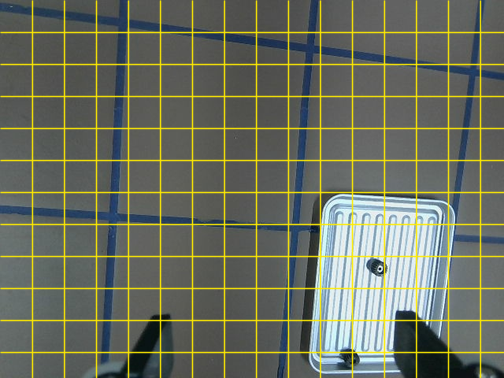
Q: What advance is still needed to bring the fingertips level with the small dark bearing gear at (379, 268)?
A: roughly 35.3 cm
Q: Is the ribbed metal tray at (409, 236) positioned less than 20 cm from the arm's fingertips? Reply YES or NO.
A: NO
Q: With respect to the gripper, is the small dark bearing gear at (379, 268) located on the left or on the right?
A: right
